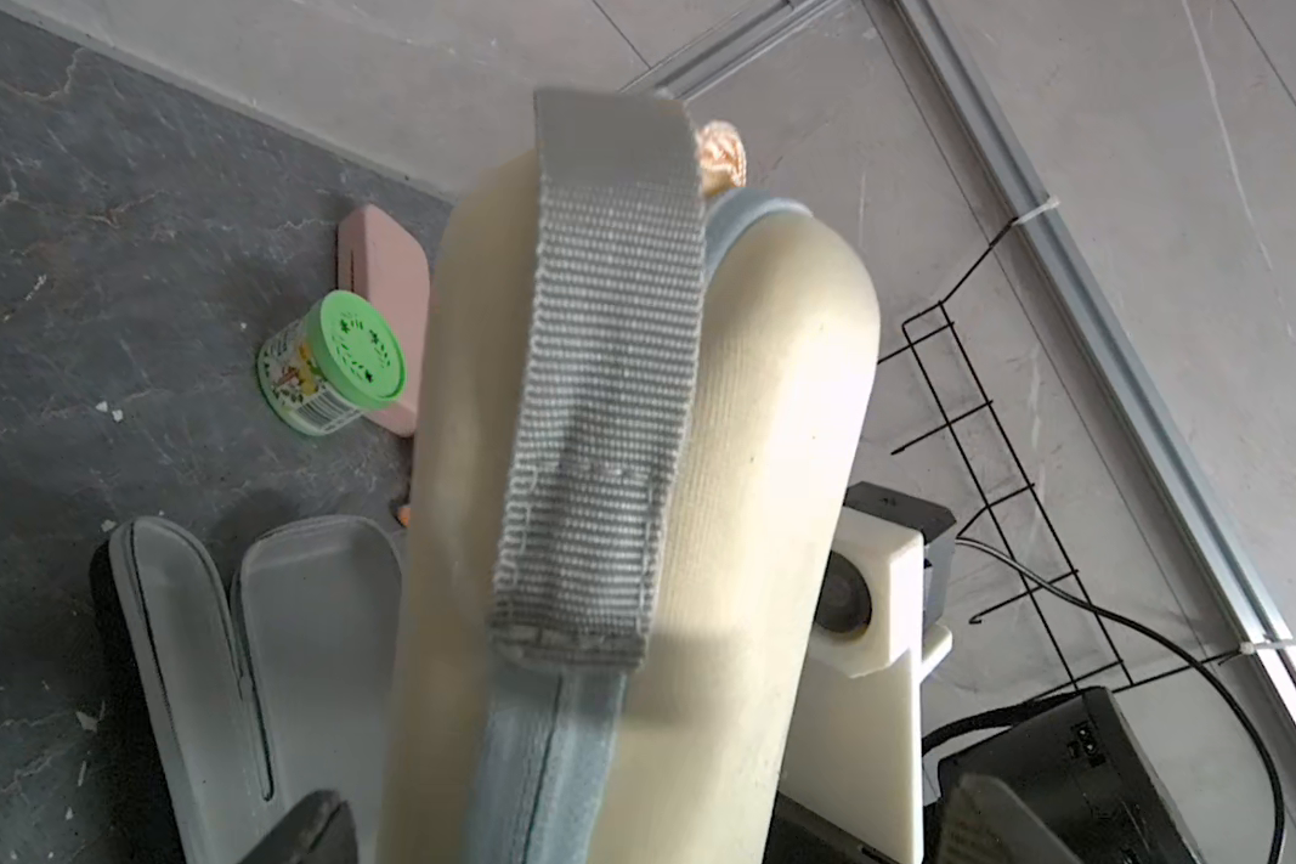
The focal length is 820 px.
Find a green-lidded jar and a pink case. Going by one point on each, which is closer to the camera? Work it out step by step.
Green-lidded jar: at (333, 372), depth: about 45.0 cm
Pink case: at (381, 261), depth: about 57.6 cm
Depths: 45.0 < 57.6
Closer: green-lidded jar
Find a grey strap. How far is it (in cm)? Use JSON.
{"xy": [617, 276], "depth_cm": 8.8}
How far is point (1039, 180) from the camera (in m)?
0.710
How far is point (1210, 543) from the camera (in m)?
0.661
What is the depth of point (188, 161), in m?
0.490
